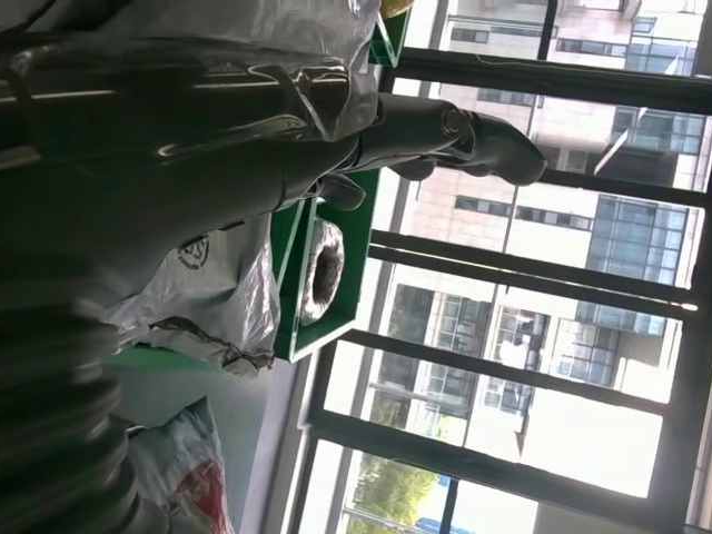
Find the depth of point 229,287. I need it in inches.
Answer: 14.1 inches
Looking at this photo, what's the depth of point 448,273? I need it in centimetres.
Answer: 279.2 centimetres
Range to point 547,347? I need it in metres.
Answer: 2.542 metres
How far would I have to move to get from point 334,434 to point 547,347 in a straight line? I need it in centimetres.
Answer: 135.4 centimetres
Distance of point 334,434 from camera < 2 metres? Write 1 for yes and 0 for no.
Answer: 0
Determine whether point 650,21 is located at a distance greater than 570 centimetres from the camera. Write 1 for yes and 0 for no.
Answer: 0
